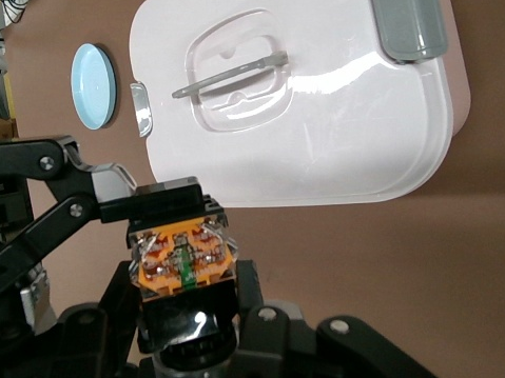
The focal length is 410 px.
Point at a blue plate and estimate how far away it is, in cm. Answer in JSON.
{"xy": [92, 74], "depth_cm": 89.4}
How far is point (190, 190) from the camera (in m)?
0.146
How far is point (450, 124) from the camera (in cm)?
24.8
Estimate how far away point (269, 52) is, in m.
0.333
